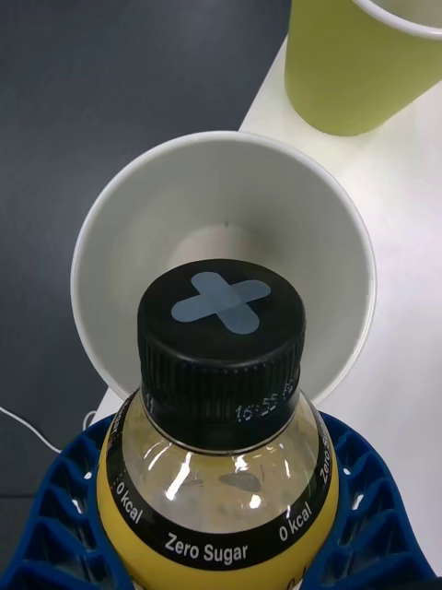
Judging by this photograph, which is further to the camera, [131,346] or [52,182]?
[52,182]

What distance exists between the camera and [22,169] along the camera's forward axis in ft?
4.01

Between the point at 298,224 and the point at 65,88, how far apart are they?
1225 millimetres

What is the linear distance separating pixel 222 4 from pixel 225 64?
0.19 metres

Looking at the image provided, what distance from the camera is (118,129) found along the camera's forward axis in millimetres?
1194

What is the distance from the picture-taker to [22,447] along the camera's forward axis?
4.169 feet

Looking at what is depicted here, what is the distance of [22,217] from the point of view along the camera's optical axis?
1.23m

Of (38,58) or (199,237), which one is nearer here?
(199,237)

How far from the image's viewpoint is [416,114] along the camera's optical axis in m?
0.46

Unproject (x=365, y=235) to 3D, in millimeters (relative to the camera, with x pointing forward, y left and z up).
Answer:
(241, -97, 41)

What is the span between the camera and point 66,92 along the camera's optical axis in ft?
3.93

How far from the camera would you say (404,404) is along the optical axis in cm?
47.3

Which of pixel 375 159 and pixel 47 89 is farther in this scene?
pixel 47 89

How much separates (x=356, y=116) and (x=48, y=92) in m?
1.19

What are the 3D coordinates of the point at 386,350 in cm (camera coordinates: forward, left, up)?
(47.0, -21.7, -7.0)

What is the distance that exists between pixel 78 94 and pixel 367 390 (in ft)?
4.15

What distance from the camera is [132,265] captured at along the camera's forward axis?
341 millimetres
